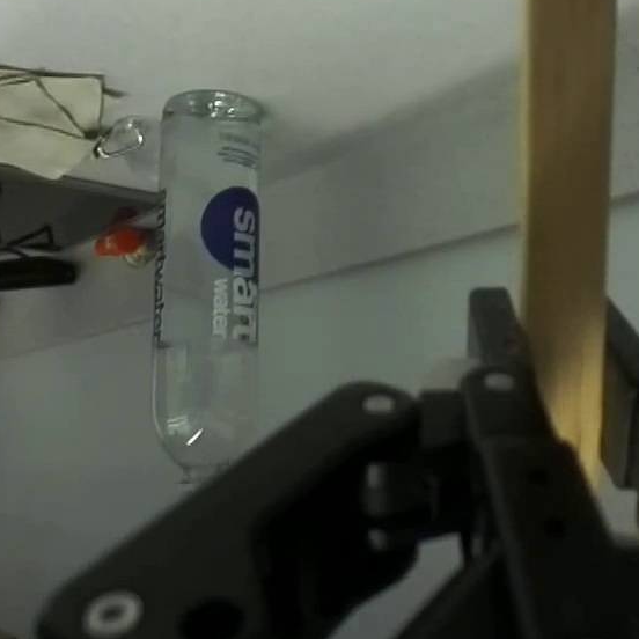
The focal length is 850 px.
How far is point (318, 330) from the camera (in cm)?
73.5
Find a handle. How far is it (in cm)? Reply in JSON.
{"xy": [570, 73], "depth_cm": 13.0}
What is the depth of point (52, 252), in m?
1.11
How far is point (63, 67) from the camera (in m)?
0.58
